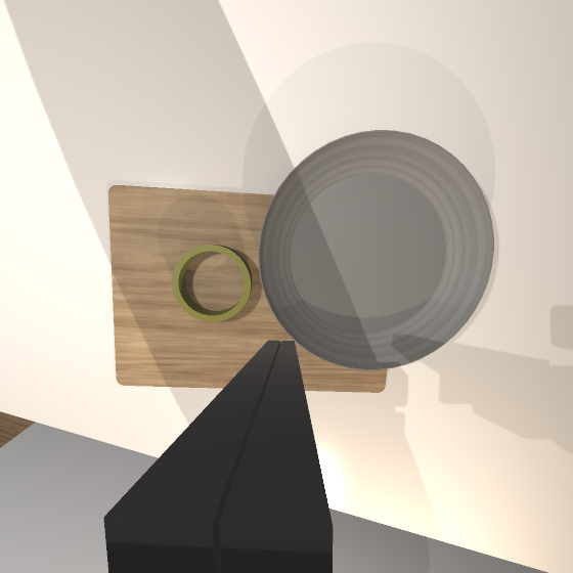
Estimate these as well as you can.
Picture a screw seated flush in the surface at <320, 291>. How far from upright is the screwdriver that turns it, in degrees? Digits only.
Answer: 0
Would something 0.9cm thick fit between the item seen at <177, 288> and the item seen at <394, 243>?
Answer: yes
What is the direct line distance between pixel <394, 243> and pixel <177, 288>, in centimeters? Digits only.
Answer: 26.9
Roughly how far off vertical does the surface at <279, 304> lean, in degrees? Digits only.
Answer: 48
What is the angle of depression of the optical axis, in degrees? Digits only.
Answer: 81
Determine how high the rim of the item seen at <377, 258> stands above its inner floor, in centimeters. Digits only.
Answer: 3.0
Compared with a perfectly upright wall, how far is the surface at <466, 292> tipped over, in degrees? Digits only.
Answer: 49
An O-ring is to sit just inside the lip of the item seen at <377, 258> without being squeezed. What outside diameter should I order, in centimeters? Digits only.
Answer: 27.1
